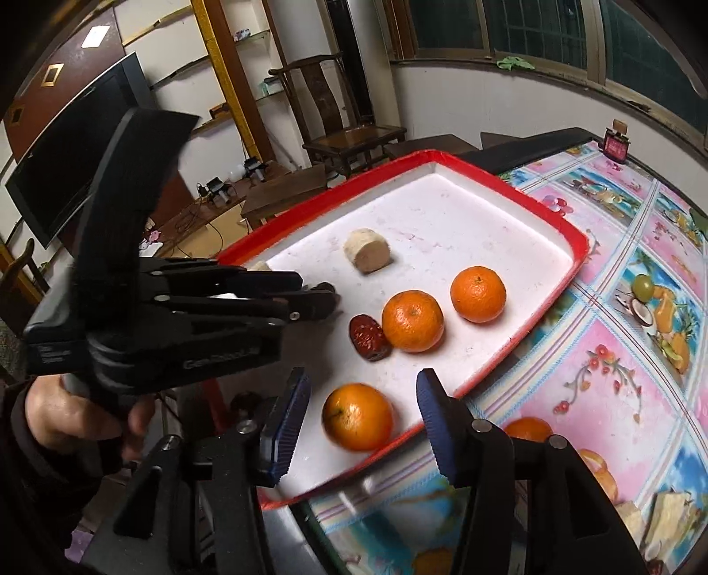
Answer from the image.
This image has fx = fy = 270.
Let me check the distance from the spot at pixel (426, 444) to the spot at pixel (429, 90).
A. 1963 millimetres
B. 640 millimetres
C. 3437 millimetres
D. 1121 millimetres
A.
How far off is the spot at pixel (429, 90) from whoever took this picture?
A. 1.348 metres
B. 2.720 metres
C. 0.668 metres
A.
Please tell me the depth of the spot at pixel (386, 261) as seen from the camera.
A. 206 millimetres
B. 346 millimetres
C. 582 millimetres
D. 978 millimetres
A.
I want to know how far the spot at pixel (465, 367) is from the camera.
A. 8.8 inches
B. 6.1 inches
B.
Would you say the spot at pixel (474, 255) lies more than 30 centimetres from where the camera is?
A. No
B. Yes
A.
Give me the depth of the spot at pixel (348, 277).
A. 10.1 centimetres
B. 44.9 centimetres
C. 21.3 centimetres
C.
